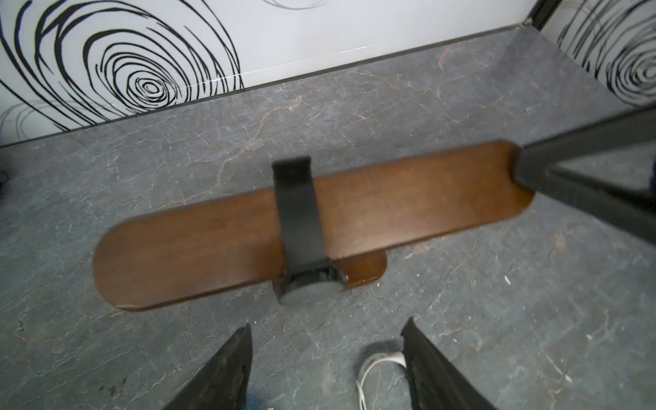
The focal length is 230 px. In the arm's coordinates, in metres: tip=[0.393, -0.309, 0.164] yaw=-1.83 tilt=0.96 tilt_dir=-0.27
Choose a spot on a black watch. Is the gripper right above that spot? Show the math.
Black watch: at (299, 213)
Where the gripper would land: (323, 337)
Offset right in the image: about -0.014 m
Offset up in the image: about 0.053 m
Image right, in the arm's axes = (cos(yaw), sin(yaw)) = (cos(-1.83), sin(-1.83)) = (-0.256, -0.967)
Image up, in the arm's axes = (-sin(yaw), cos(yaw)) = (0.967, -0.256)
Move = offset right * image right + offset up * image up = -0.014 * (-0.256, -0.967) + 0.053 * (0.967, -0.256) = (0.055, 0.000) m
Goal = tip + move = (0.393, -0.309) + (0.055, 0.000) = (0.448, -0.309) m
Length of the move = sqrt(0.055^2 + 0.000^2) = 0.055 m
Lined up (within 0.02 m)? 0.055 >= 0.02, so no
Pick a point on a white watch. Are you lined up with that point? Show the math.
White watch: at (384, 357)
Where the gripper would land: (323, 337)
Offset right in the image: about 0.057 m
Offset up in the image: about -0.015 m
Image right, in the arm's axes = (cos(yaw), sin(yaw)) = (cos(-1.83), sin(-1.83)) = (-0.256, -0.967)
Image up, in the arm's axes = (-sin(yaw), cos(yaw)) = (0.967, -0.256)
Move = offset right * image right + offset up * image up = 0.057 * (-0.256, -0.967) + (-0.015) * (0.967, -0.256) = (-0.029, -0.051) m
Goal = tip + move = (0.393, -0.309) + (-0.029, -0.051) = (0.364, -0.360) m
Length of the move = sqrt((-0.029)^2 + (-0.051)^2) = 0.059 m
Lined up (within 0.02 m)? 0.059 >= 0.02, so no
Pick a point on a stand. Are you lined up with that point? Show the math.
Stand: at (408, 202)
Where the gripper would land: (323, 337)
Offset right in the image: about 0.046 m
Offset up in the image: about 0.062 m
Image right, in the arm's axes = (cos(yaw), sin(yaw)) = (cos(-1.83), sin(-1.83)) = (-0.256, -0.967)
Image up, in the arm's axes = (-sin(yaw), cos(yaw)) = (0.967, -0.256)
Move = offset right * image right + offset up * image up = 0.046 * (-0.256, -0.967) + 0.062 * (0.967, -0.256) = (0.048, -0.060) m
Goal = tip + move = (0.393, -0.309) + (0.048, -0.060) = (0.441, -0.369) m
Length of the move = sqrt(0.048^2 + (-0.060)^2) = 0.077 m
Lined up (within 0.02 m)? 0.077 >= 0.02, so no
